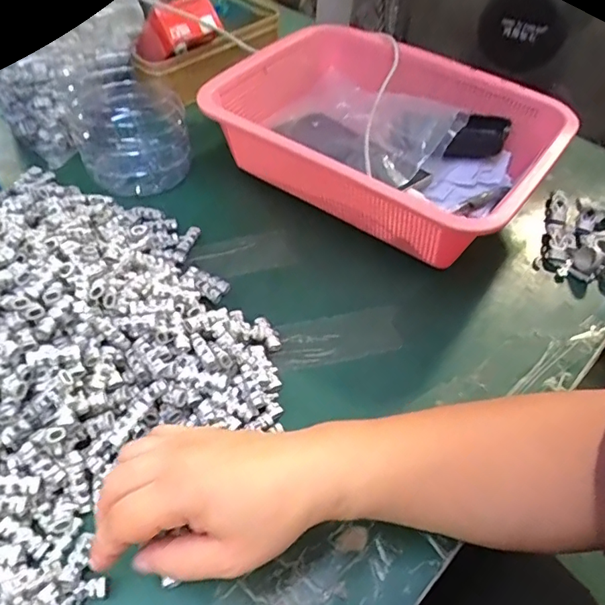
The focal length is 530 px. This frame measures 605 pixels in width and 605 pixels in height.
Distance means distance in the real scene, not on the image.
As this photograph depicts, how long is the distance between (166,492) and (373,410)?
0.591 feet

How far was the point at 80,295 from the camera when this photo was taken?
359 millimetres

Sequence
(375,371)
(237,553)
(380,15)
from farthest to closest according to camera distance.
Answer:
1. (380,15)
2. (375,371)
3. (237,553)

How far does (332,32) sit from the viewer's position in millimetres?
580

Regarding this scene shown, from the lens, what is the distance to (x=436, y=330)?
0.423 meters

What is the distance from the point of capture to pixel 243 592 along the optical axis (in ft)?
0.991

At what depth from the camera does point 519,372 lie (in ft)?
1.331

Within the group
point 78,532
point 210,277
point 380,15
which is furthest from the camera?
point 380,15

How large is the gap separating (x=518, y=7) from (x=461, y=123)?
238 mm

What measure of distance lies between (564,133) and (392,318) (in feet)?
0.716

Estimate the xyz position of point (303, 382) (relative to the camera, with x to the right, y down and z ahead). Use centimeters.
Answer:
(0.1, 6.0, 39.7)

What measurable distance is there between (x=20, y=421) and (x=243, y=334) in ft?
0.508

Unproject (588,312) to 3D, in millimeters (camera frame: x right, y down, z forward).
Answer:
(239, 8, 446)

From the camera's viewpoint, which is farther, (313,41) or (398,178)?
(313,41)

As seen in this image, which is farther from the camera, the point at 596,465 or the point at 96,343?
the point at 96,343

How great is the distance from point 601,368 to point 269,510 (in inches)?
43.52

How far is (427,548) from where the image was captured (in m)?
0.320

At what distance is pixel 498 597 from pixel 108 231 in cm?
46.4

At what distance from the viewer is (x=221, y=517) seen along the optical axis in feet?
0.830

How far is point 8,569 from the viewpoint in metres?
0.289

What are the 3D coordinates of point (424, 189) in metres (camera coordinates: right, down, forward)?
(0.119, -0.110, 0.521)

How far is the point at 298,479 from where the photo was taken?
268 millimetres

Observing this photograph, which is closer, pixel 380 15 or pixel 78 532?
pixel 78 532
